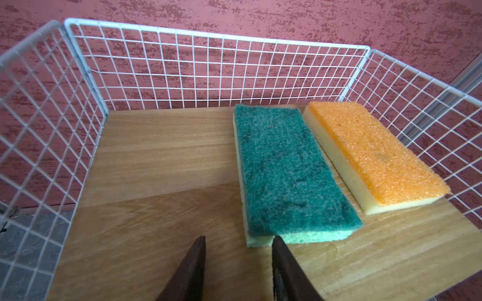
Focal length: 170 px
### A speaker who always confuses left and right asks for 'the right one' of the orange sponge located at 375,153 and the dark green sponge located at 284,172 in this picture. Which do they actually want, the dark green sponge located at 284,172 or the orange sponge located at 375,153?
The dark green sponge

### If the orange sponge located at 375,153 started tipping sideways toward the dark green sponge located at 284,172, which side of the orange sponge located at 375,153, left or right as the camera sees it, would need a brace?
Left

